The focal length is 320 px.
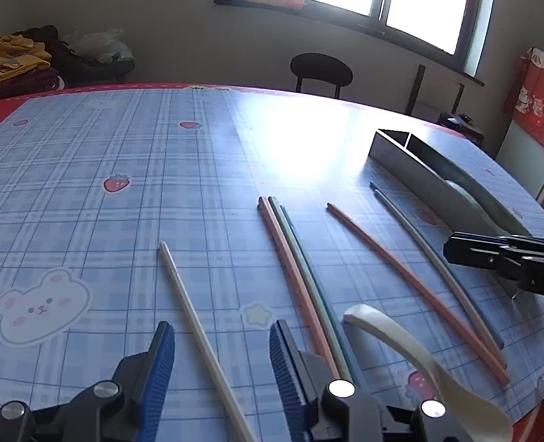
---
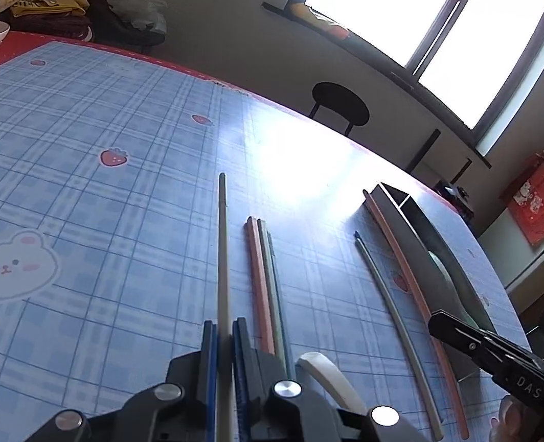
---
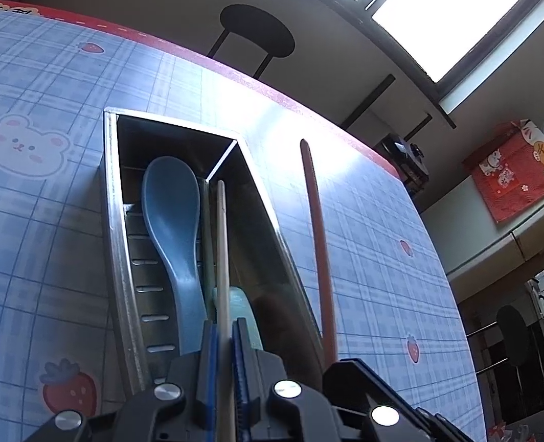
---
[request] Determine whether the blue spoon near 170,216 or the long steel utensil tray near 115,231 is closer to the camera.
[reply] long steel utensil tray
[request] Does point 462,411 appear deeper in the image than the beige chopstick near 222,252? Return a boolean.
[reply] true
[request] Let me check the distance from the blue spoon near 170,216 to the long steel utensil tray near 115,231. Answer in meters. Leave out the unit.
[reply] 0.055
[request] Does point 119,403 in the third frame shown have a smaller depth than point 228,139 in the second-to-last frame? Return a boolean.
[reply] true
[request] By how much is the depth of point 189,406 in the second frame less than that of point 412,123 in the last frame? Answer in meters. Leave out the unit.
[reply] 1.361
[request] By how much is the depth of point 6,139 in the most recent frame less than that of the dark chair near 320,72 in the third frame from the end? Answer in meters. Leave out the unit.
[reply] 0.993
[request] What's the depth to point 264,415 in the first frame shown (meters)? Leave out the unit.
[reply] 0.135
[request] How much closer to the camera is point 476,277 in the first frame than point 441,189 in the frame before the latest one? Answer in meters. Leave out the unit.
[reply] 1.141
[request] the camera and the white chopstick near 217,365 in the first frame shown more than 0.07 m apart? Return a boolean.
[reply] true
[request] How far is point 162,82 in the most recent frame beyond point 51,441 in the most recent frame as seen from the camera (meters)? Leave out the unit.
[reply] 0.237
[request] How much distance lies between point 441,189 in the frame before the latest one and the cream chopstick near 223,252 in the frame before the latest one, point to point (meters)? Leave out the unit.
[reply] 1.538
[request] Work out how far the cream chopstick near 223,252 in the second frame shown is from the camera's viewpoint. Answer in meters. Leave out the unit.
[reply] 0.157
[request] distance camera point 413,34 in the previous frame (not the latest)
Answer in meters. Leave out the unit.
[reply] 1.256
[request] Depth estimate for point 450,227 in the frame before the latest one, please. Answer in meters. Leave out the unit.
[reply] 0.639
